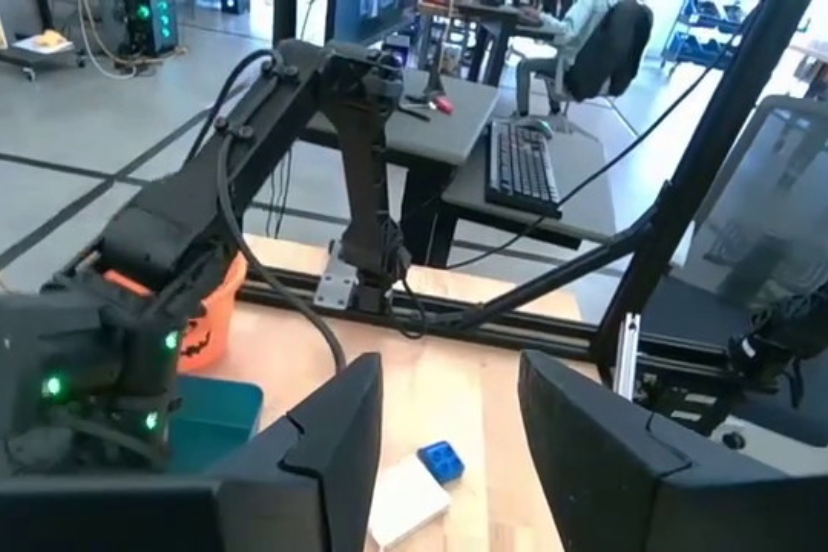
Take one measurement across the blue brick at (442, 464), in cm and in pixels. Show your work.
Real span ≈ 4.4 cm
Edge pixels: (430, 445), (453, 480)
Span in pixels = √((453 - 430)² + (480 - 445)²) = 42 px
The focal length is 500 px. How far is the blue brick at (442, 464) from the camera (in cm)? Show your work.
Depth = focal length × real span / span in pixels = 500 × 4.4 / 42 = 52.4 cm
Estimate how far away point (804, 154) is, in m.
1.353
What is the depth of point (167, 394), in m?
0.342
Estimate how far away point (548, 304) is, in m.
0.863
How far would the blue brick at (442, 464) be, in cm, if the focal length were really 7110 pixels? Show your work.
Depth = focal length × real span / span in pixels = 7110 × 4.4 / 42 = 744.9 cm
